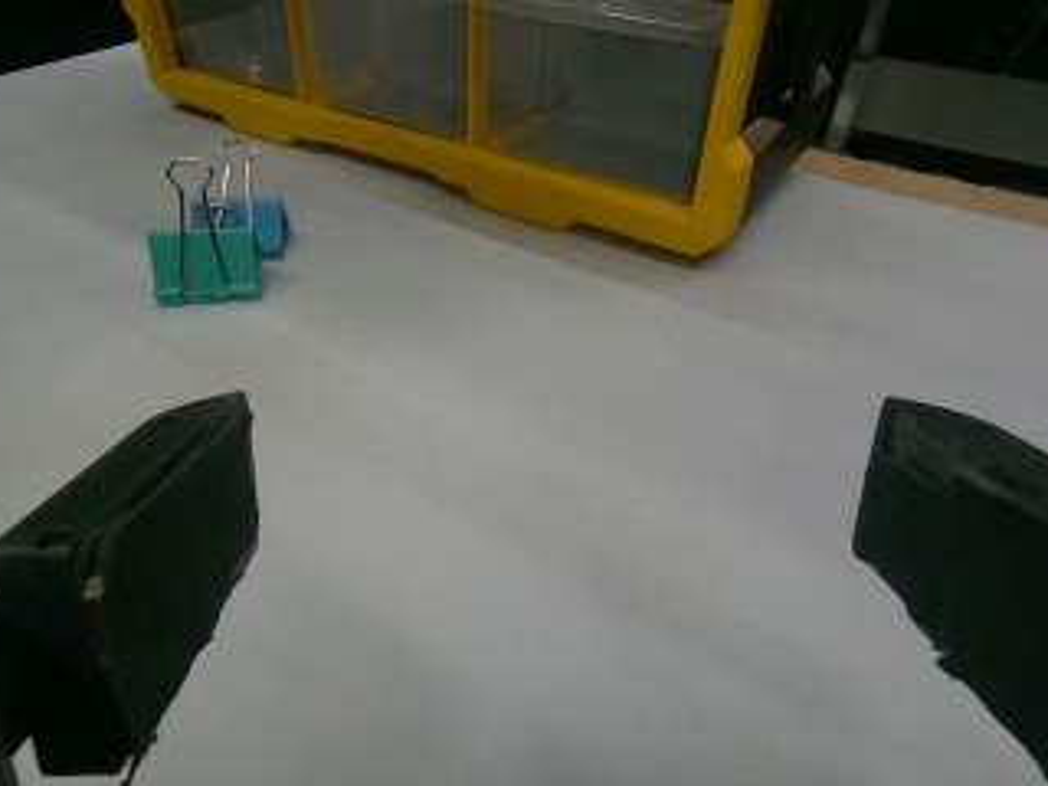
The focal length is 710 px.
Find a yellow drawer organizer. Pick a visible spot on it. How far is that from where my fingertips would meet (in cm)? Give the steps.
Where the fingertips would meet: at (539, 433), depth ≈ 11.2 cm
Yellow drawer organizer: at (568, 106), depth ≈ 31.9 cm
Ahead = object depth - fingertip depth = 31.9 - 11.2 = 20.7 cm
Right of the fingertips ≈ 2.9 cm
Down from the fingertips ≈ -13.5 cm
Total distance = √(ahead² + right² + down²) = √(20.7² + 2.9² + (-13.5)²) = 24.9 cm
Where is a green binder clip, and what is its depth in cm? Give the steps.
Pixel: (207, 263)
Edges: (147, 234), (248, 226)
Apparent size = √((248 - 147)² + (234 - 226)²) = 101 px
True size ≈ 4.0 cm
Depth = focal length · true size / apparent size = 710 · 4.0 / 101 = 28.1 cm
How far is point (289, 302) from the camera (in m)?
0.295
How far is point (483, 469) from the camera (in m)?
0.223
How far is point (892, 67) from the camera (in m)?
2.053
